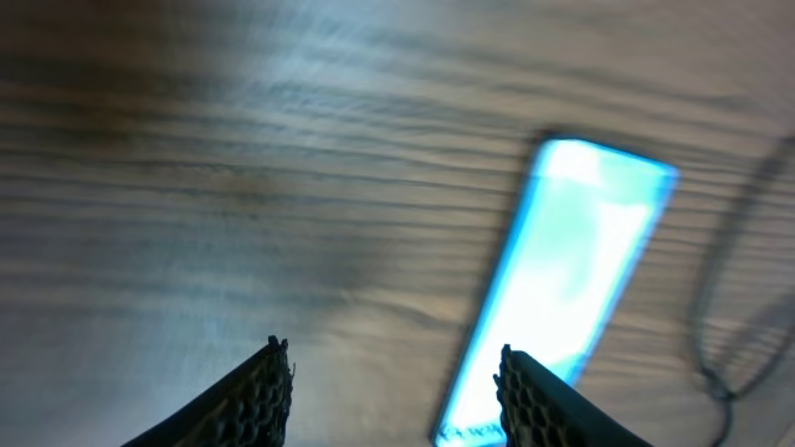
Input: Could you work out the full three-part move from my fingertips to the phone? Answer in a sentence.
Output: It's 7.9 centimeters to the right, 1.5 centimeters up and 7.6 centimeters forward.
